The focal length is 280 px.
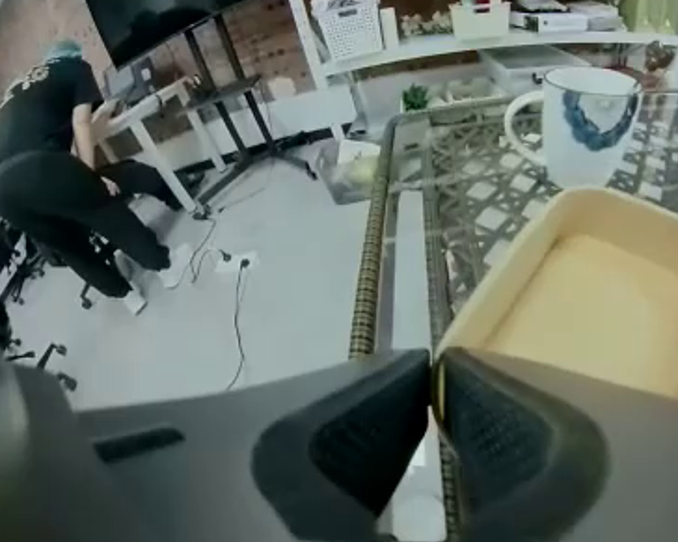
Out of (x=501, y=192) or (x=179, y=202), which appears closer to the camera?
(x=501, y=192)

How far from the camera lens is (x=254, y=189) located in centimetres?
183.3

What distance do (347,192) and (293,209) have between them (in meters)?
0.34

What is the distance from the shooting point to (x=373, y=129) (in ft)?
4.49

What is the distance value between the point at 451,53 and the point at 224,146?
1.87m

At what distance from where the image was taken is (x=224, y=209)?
1808mm

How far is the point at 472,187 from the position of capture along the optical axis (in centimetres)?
25.3

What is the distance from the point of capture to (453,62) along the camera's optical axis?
54.22 inches

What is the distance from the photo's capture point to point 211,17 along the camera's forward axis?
111.4 centimetres

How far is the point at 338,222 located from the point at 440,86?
0.96 meters

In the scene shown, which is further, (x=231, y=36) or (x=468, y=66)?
(x=231, y=36)

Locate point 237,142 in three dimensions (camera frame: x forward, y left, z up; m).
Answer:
(1.804, 0.713, 0.812)

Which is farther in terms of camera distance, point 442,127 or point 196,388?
point 196,388

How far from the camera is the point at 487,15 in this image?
712 millimetres

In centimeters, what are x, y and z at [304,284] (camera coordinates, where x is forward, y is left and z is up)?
(120.5, 14.0, -5.4)

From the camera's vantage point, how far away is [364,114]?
1588 mm

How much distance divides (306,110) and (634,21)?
2132 mm
